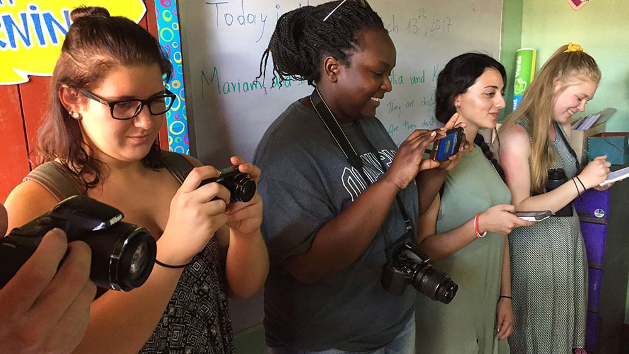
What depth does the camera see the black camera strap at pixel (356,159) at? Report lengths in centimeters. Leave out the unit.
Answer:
107.1
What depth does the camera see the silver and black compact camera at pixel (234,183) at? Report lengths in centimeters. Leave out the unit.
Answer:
80.8
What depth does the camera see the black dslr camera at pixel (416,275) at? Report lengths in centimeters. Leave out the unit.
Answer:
106.7
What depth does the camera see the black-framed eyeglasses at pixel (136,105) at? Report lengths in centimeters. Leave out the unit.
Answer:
82.0
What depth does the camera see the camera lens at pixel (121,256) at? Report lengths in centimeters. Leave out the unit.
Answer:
58.7
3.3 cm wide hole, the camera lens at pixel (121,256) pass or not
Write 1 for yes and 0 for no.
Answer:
0
